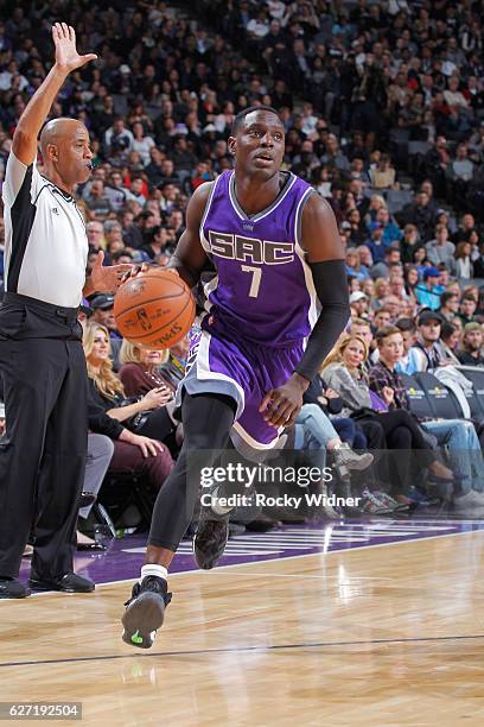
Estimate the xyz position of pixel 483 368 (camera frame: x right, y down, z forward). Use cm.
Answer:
(217, 5, 1111)

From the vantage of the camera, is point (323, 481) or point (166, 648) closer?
point (166, 648)

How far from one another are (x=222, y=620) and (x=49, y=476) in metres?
1.14

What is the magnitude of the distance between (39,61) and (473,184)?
6837 mm

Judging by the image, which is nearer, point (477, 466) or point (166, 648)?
point (166, 648)

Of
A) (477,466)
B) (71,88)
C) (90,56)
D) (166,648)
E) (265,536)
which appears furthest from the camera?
(71,88)

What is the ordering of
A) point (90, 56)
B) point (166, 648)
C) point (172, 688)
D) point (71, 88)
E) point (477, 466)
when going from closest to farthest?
point (172, 688)
point (166, 648)
point (90, 56)
point (477, 466)
point (71, 88)

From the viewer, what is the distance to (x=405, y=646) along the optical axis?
13.0ft

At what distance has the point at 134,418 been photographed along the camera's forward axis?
25.1ft

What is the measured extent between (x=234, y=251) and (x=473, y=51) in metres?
18.6

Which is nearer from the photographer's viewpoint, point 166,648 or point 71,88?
point 166,648

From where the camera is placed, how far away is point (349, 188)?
54.9 ft

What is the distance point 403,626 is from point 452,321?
8167 millimetres

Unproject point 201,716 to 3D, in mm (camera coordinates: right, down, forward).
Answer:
(-99, 856, 2994)

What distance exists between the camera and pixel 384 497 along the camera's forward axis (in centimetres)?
888

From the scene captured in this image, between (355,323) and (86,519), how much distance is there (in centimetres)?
322

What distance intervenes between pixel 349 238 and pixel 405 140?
484 centimetres

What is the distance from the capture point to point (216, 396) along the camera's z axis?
13.7ft

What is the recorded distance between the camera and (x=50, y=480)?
5.23m

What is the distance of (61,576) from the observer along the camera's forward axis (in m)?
5.27

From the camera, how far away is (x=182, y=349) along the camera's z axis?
321 inches

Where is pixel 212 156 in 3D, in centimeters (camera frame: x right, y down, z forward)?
(-38, -270, 1608)

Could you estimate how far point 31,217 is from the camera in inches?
199
